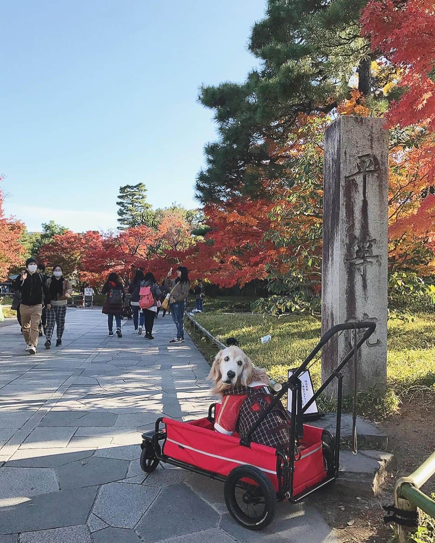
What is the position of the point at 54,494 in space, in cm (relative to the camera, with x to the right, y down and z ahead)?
(-114, 157, 320)

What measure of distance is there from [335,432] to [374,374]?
133cm

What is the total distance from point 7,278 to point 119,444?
3373cm

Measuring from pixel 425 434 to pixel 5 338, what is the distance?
1011 centimetres

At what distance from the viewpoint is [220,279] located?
1400 cm

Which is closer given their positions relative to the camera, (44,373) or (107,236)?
(44,373)

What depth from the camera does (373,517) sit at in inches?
118

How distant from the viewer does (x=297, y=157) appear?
8.18 m

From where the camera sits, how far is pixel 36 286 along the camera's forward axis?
848 centimetres

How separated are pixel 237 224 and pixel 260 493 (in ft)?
28.1

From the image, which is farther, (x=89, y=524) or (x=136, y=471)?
(x=136, y=471)

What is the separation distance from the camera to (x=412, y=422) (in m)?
4.52

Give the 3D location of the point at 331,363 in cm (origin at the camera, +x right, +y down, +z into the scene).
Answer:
(128, 103, 511)

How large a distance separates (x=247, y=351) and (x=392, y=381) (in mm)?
3529

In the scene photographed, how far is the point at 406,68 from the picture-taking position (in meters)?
5.79

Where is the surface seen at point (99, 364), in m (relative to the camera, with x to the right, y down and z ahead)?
(-2.09, 1.64, 8.04)

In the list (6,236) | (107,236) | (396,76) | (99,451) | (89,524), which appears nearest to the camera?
(89,524)

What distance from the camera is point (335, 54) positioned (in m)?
7.99

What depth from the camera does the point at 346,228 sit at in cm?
500

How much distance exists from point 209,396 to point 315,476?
117 inches

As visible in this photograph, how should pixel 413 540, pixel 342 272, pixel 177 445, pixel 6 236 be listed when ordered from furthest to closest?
pixel 6 236
pixel 342 272
pixel 177 445
pixel 413 540

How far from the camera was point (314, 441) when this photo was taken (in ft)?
11.2

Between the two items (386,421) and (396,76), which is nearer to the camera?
(386,421)
